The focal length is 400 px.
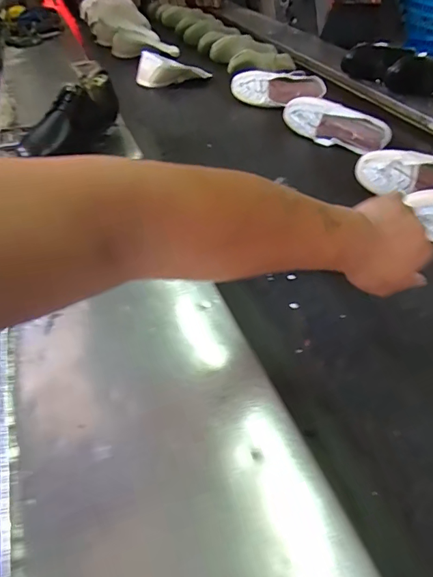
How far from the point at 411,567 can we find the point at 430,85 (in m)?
1.160

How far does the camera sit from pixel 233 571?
0.258 metres

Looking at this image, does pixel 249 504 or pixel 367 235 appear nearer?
pixel 249 504

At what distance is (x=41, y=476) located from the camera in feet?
0.982

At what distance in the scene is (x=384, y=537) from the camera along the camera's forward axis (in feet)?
1.014

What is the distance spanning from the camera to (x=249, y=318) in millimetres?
447

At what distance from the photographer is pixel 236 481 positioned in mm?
297

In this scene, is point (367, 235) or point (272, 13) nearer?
point (367, 235)

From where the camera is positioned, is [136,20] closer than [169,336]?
No

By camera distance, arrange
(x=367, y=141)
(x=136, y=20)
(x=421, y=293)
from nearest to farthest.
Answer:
1. (x=421, y=293)
2. (x=367, y=141)
3. (x=136, y=20)

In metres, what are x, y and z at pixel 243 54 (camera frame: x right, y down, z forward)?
(0.082, -0.709, 1.219)

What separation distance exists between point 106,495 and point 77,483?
25 mm

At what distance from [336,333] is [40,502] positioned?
33.9cm

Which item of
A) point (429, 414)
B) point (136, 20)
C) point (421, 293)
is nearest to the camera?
point (429, 414)

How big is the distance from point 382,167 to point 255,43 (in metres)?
0.954

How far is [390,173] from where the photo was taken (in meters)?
0.686

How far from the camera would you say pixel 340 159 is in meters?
0.922

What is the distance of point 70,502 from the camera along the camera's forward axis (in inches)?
11.31

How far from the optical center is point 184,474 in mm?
299

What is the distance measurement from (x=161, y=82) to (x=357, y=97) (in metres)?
0.566

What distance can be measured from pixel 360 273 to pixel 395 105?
0.872m

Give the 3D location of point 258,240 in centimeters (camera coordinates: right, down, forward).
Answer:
(2.9, -3.3, 27.4)

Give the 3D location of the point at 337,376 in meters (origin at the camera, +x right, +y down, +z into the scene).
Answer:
(0.127, 0.093, 0.423)
